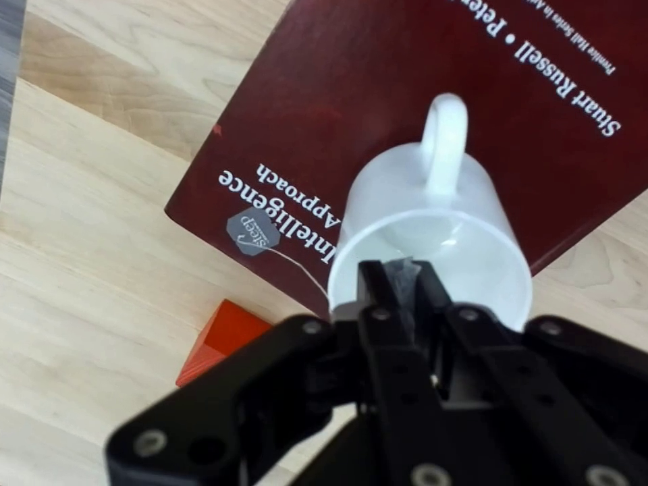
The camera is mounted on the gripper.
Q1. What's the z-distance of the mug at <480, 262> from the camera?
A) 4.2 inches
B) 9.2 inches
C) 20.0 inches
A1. B

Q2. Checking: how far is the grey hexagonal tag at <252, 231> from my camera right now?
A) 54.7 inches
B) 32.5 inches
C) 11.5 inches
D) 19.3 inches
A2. C

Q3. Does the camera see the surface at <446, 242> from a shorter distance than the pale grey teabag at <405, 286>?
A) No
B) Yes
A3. A

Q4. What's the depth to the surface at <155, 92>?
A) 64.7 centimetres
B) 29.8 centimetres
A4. B

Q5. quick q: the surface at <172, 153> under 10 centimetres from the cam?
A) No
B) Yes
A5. A

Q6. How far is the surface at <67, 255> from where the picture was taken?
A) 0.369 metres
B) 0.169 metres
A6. A

